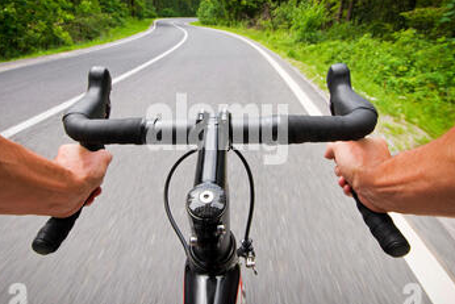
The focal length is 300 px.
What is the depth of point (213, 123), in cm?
38.7
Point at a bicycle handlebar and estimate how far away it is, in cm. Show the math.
Position in the image: (241, 132)
Opposite edges: (65, 129), (370, 132)
Size in the image = sqrt((370 - 65)**2 + (132 - 129)**2) = 305 px
Physical size ~ 41.0 cm
Depth = focal length * physical size / size in the image = 300 * 41.0 / 305 = 40.3 cm
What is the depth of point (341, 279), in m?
0.586
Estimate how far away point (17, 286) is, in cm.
56.2
